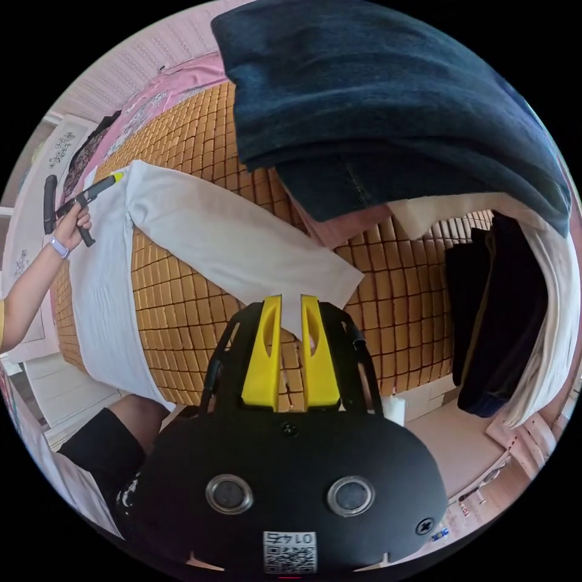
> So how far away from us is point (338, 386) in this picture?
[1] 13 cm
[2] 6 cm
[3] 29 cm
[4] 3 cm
2
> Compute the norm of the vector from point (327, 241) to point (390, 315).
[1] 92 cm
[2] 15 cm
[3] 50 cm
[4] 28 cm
2
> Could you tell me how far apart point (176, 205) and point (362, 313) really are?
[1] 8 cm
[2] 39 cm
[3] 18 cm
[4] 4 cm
2
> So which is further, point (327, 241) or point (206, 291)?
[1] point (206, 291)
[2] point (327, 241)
1
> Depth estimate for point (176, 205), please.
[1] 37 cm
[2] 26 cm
2
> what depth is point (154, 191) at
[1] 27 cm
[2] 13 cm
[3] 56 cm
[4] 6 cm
1
